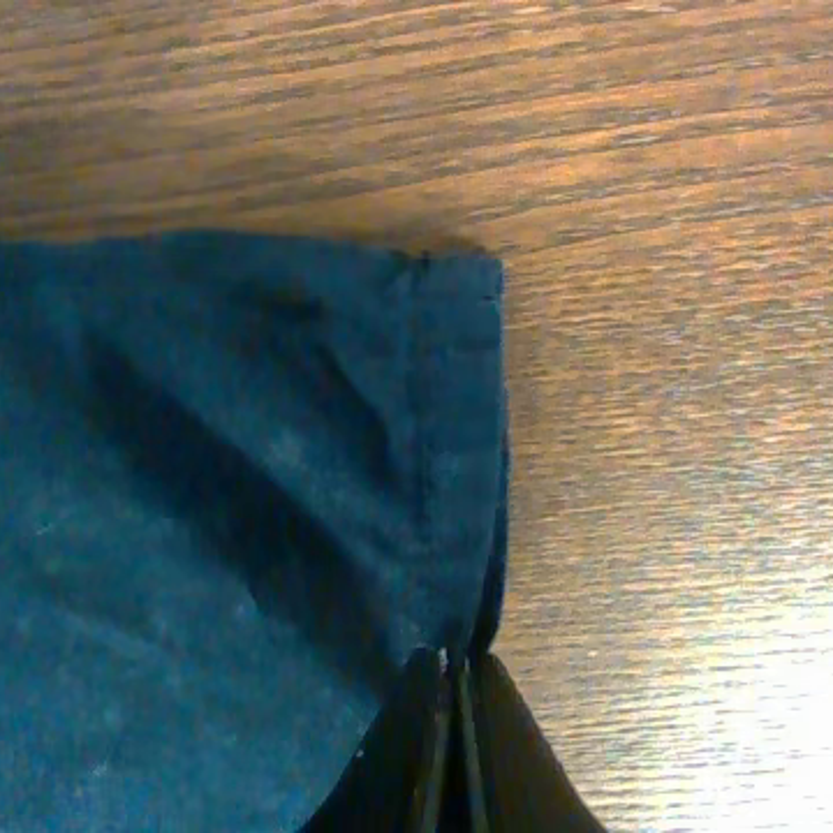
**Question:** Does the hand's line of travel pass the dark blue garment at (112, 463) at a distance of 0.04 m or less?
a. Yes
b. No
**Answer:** b

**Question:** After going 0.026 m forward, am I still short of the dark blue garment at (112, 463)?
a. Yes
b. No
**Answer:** a

